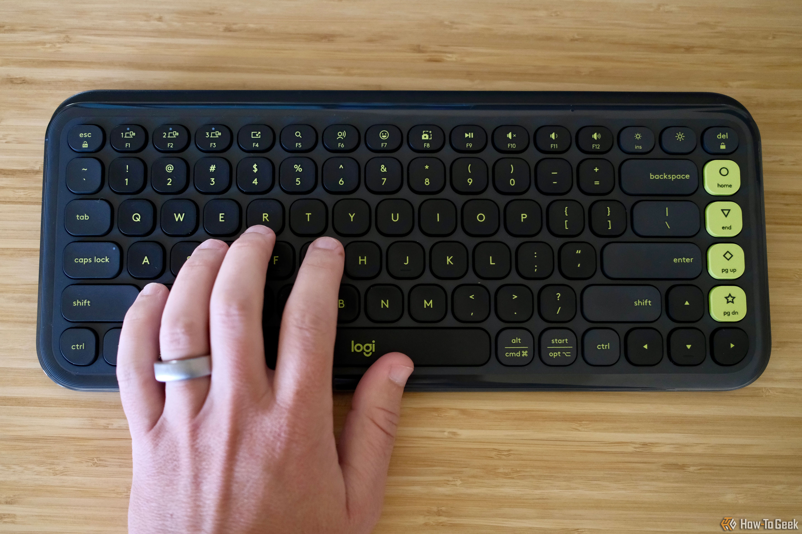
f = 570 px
* **the silver ring depth:** 23 cm.
* **camera range to the black keyboard at (x=425, y=231):** 26 cm.
* **camera range to the spot at (x=199, y=267):** 24 cm.
* **the shift key at (x=621, y=303) camera distance:** 26 cm.
* **the spot at (x=574, y=262) range from camera:** 26 cm.
